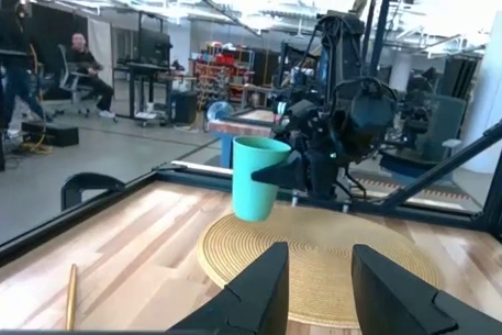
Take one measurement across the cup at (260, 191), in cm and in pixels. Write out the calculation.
Actual size ≈ 14.5 cm
Endpoints: (260, 221), (262, 138)
Size in pixels = √((262 - 260)² + (221 - 138)²) = 83 px
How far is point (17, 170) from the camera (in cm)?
366.4
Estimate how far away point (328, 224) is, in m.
0.73
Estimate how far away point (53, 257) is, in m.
0.48
